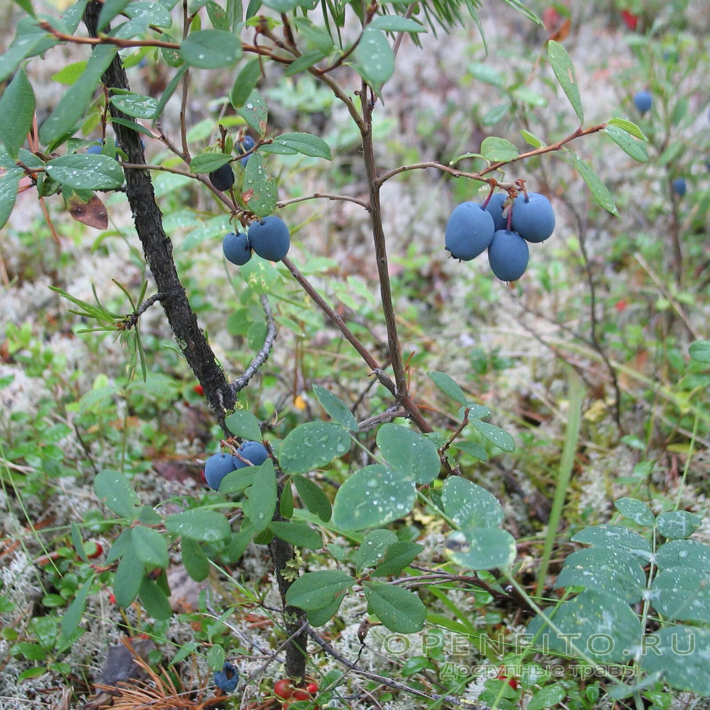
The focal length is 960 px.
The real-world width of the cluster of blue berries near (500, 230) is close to 1 inch.
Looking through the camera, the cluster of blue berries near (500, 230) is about 8 inches away.
